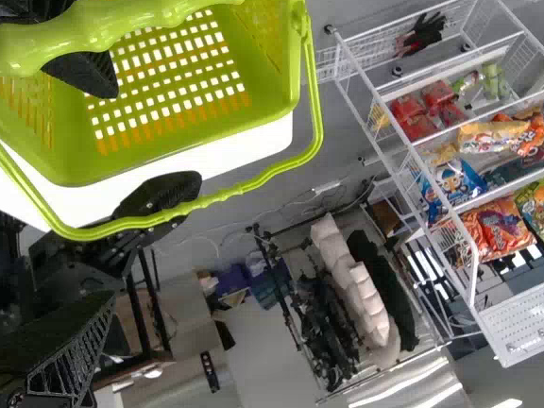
Q1. Camera-to-point at (291,205) range?
A1. 3.31 m

Q2. Out of the point at (538,231) and the point at (420,305), which is closer in?
A2. the point at (538,231)

Q3. Work out how far the point at (229,265) is from the camera's viewpoint.
A3. 4.18 m

Q4. Is it the case that the point at (356,208) lies farther from the camera than the point at (330,39)? True or false?
A4. true

Q5. So how far away from us is the point at (382,392) in this picture?
A5. 3.34 m

Q6. What's the distance between the point at (420,305) and the point at (382,392)?
A6. 0.85 m

